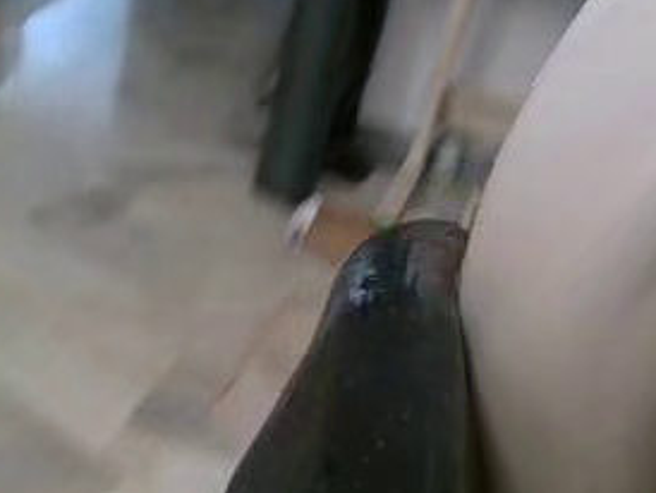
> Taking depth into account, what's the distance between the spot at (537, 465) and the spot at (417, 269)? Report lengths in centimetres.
Around 1.8 cm.
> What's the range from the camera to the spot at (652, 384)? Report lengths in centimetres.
Somewhere near 6.8 cm.
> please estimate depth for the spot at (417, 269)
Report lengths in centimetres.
It's 7.7 cm away.
